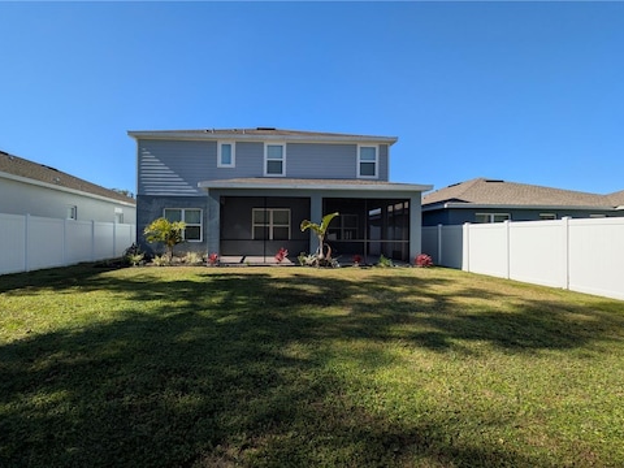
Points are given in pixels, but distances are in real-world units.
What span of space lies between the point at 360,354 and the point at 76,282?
25.5 ft

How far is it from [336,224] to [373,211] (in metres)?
3.73

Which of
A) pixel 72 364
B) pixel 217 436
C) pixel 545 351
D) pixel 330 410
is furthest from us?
pixel 545 351

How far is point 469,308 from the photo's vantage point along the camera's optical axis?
6880mm

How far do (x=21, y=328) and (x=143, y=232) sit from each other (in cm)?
1058

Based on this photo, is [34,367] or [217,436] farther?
[34,367]

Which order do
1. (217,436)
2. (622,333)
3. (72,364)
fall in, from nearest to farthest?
(217,436)
(72,364)
(622,333)

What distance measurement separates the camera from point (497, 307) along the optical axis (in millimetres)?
7061

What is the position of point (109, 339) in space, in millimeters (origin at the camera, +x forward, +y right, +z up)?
(4215, -2573, -1340)

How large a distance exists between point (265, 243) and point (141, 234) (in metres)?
5.69

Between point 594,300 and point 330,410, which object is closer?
point 330,410

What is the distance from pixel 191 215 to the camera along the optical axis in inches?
609

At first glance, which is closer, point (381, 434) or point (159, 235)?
point (381, 434)

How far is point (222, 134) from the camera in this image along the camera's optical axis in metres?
15.5

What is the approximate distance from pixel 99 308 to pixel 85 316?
1.70ft

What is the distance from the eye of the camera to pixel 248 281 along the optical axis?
9.25 metres

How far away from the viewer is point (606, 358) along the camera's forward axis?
4.45m

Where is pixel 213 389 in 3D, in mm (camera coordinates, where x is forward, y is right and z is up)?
(3103, -901, -1404)

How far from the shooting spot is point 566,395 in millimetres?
3373

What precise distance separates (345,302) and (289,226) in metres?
11.5

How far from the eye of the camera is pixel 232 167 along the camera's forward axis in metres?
15.7

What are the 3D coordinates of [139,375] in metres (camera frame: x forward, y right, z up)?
(3.29, -1.70, -1.38)

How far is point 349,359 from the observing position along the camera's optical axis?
156 inches
